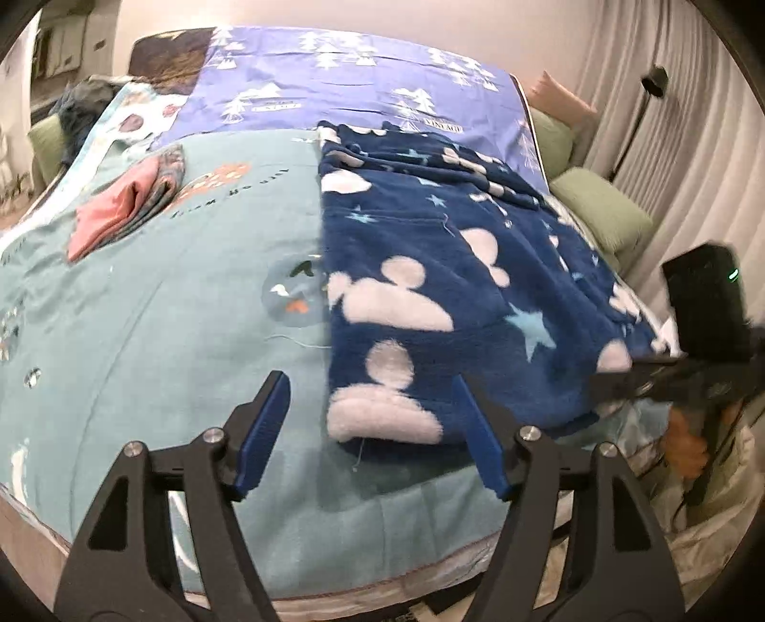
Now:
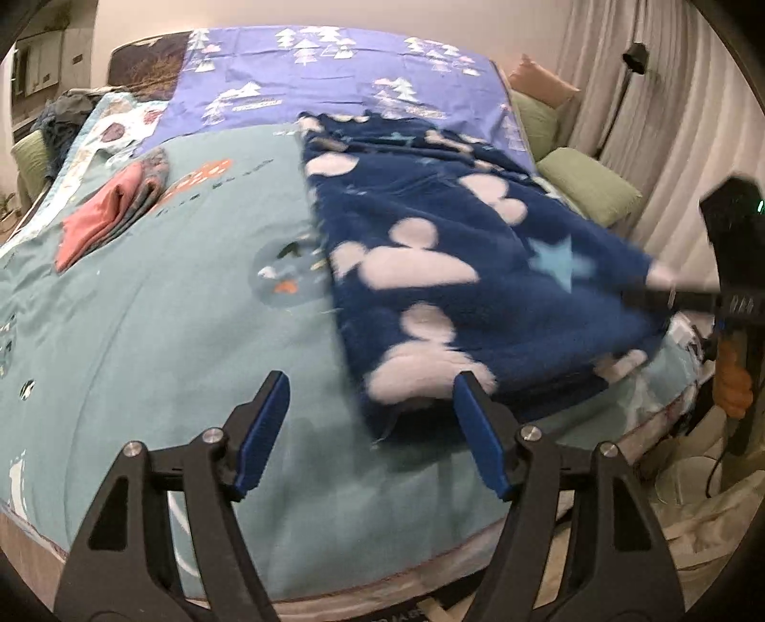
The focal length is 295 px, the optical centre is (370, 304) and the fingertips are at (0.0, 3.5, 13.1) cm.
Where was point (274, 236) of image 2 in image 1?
[288, 251]
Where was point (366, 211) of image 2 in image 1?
[365, 239]
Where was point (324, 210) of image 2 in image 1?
[330, 233]
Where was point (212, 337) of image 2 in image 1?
[221, 349]
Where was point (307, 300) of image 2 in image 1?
[316, 322]
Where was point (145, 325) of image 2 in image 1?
[157, 330]
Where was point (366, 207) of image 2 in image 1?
[365, 235]
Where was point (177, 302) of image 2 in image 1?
[189, 309]
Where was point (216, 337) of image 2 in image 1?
[226, 349]
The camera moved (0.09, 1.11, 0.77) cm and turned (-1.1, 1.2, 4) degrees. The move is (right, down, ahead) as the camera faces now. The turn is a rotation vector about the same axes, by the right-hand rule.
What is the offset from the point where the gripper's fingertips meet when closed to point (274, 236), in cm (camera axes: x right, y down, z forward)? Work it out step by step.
In image 1: (288, 251)
Lens distortion: too large to triangulate
Depth ≈ 21.5 cm
Right of the camera ≈ -7.4 cm
Down from the camera ≈ -5.2 cm
Offset = (right, down, depth) − fingertips = (-7.4, -5.2, 21.5) − (0.0, 3.5, 13.1) = (-7.4, -8.7, 8.4) cm
Would closing now pinch that exact spot? no
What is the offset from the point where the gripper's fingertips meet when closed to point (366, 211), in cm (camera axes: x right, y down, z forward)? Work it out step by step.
In image 1: (365, 239)
Lens distortion: too large to triangulate
Depth ≈ 20.1 cm
Right of the camera ≈ -0.3 cm
Down from the camera ≈ -6.5 cm
Offset = (right, down, depth) − fingertips = (-0.3, -6.5, 20.1) − (0.0, 3.5, 13.1) = (-0.3, -10.0, 7.0) cm
Would closing now pinch that exact spot? no
